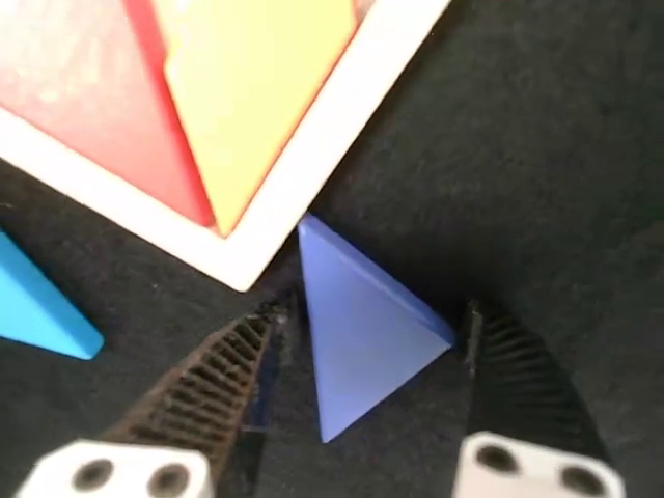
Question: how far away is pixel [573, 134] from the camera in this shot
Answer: about 9.6cm

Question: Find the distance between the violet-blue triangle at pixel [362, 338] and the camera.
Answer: about 11.4cm

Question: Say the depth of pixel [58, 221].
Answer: about 10.9cm

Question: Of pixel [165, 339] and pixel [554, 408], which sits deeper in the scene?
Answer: pixel [165, 339]

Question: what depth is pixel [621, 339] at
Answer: about 11.9cm

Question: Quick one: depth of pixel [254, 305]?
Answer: about 11.8cm

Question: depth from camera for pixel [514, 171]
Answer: about 10.0cm

